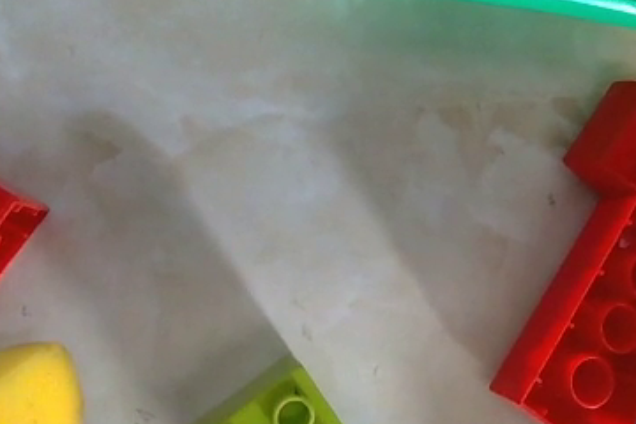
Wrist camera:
> Is the strip of image to the left of the long red brick located at (615, 311) wider than the strip to its right?
yes
> Looking at a transparency of this image from its reverse side, is the long red brick located at (615, 311) to the right or left?
left
